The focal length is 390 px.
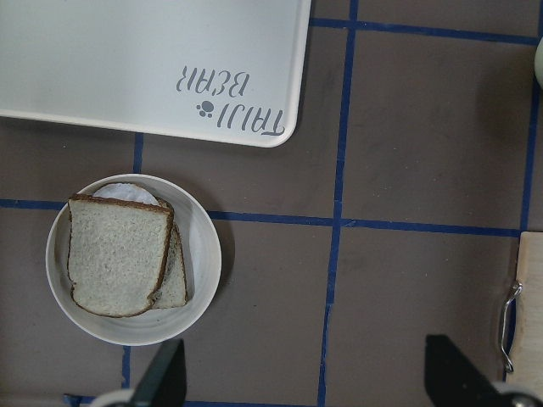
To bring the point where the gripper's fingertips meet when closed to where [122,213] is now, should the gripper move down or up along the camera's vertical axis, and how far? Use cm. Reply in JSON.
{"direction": "up", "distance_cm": 4.7}

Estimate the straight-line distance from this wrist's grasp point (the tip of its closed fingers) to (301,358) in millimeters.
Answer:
358

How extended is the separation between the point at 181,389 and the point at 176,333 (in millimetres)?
340

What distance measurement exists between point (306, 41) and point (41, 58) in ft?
1.02

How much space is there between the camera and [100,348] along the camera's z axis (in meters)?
0.48

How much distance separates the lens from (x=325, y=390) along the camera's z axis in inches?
19.46

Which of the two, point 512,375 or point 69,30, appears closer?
point 69,30

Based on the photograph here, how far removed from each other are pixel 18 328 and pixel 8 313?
22 millimetres

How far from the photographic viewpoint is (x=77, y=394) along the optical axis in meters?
0.48

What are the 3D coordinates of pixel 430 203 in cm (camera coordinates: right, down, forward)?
(19.3, -0.1, 48.6)

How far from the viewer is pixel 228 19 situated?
0.46 metres

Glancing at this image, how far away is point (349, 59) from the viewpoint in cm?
47.2

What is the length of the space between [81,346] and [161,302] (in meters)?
0.12

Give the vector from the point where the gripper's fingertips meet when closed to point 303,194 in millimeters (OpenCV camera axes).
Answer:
(25, -69, 320)

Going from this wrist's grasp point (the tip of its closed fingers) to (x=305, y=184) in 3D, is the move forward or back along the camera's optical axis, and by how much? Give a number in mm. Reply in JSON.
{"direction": "forward", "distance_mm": 319}

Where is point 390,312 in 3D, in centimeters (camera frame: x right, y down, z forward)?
(14.6, 13.6, 49.2)

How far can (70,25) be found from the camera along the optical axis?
0.46m

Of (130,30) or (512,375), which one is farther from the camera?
(512,375)

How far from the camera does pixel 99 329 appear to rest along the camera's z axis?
46.2 centimetres

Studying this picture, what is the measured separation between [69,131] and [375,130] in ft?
1.20

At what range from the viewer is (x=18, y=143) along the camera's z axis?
1.525 ft

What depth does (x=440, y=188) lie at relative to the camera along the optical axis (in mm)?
485

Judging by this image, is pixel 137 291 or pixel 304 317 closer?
pixel 137 291

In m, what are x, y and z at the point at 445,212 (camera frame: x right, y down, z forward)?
(0.212, 0.011, 0.487)

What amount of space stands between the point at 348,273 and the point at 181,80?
1.005 feet
